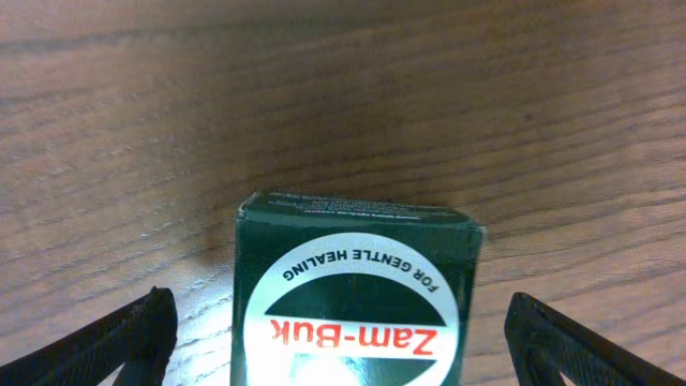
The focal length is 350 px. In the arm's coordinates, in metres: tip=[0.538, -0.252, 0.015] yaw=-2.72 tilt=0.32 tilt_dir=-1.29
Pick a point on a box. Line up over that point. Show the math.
Box: pixel (356, 268)
Where the gripper would land: (339, 319)
Gap right in the picture ≈ 0.003 m
Gap up in the picture ≈ 0.017 m
Picture right, in the arm's axes = (cos(yaw), sin(yaw)) = (cos(-2.72), sin(-2.72)) = (-0.912, -0.409)
Picture up, in the arm's axes = (-sin(yaw), cos(yaw)) = (0.409, -0.912)
Move = gap right · picture right + gap up · picture up = 0.003 · (-0.912, -0.409) + 0.017 · (0.409, -0.912) = (0.004, -0.017) m
New position = tip + move = (0.538, -0.252) + (0.004, -0.017) = (0.542, -0.269) m
Length of the move = √(0.004² + (-0.017)²) = 0.017 m
Lined up to begin with (within 0.02 m)? 0.017 < 0.02, so yes
